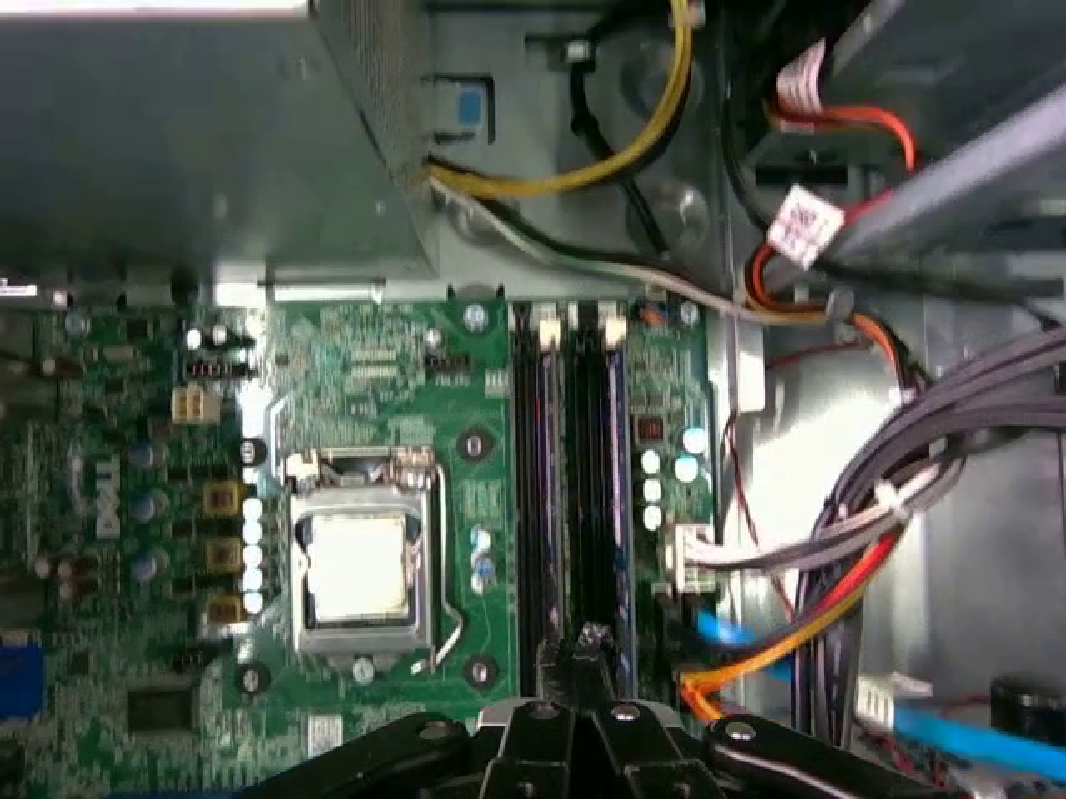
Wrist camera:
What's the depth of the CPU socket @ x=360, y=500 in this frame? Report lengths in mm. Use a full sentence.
In camera coordinates, the CPU socket @ x=360, y=500 has a depth of 215 millimeters.
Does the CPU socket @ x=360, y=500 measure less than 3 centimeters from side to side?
No
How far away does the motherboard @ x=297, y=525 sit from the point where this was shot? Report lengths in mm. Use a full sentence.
The distance from the camera to the motherboard @ x=297, y=525 is 213 millimeters.
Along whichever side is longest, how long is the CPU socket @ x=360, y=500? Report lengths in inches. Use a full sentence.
Lengthwise, the CPU socket @ x=360, y=500 comes in at around 2.6 inches.
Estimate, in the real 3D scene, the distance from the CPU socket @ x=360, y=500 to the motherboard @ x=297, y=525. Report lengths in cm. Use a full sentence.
The actual distance between the CPU socket @ x=360, y=500 and the motherboard @ x=297, y=525 is close to 2.2 centimeters.
